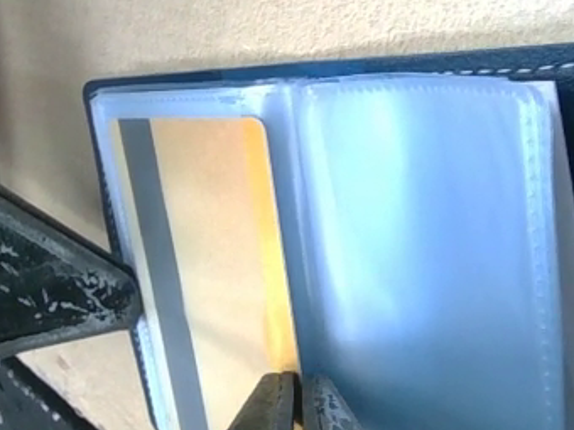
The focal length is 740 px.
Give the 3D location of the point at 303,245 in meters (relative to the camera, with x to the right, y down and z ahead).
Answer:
(0.003, 0.006, 0.135)

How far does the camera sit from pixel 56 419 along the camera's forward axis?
281 millimetres

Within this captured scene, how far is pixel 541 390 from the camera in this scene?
9.9cm

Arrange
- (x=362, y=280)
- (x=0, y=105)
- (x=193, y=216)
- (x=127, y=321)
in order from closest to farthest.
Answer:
1. (x=362, y=280)
2. (x=193, y=216)
3. (x=127, y=321)
4. (x=0, y=105)

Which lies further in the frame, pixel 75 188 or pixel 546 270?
pixel 75 188

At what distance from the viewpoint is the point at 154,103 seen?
158mm

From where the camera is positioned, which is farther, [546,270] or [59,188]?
[59,188]

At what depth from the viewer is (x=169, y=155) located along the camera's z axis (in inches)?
6.27

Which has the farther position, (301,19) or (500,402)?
(301,19)

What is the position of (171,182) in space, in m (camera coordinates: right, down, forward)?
(-0.025, -0.007, 0.161)

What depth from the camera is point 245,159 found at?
0.139 metres

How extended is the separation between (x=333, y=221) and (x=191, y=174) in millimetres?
41

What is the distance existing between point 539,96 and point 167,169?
89 millimetres

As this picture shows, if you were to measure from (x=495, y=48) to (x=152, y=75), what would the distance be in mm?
92

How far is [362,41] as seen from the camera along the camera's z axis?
12.8 cm

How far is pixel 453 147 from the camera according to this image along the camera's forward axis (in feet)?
0.343

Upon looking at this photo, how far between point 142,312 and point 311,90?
0.085 m

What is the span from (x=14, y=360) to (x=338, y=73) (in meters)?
0.230

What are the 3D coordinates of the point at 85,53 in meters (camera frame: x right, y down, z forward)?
(-0.052, -0.042, 0.196)

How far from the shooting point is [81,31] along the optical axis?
7.66 inches

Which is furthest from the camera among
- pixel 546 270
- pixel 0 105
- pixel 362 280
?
pixel 0 105

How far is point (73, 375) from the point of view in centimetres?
26.5
